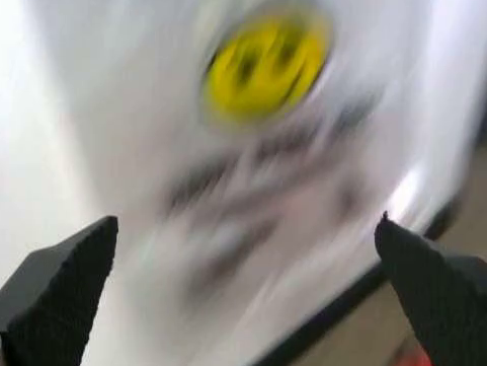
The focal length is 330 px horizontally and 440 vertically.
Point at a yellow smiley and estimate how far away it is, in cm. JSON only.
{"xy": [267, 64], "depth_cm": 26.5}
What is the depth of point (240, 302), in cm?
32.6
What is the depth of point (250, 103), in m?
0.27
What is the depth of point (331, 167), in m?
0.32
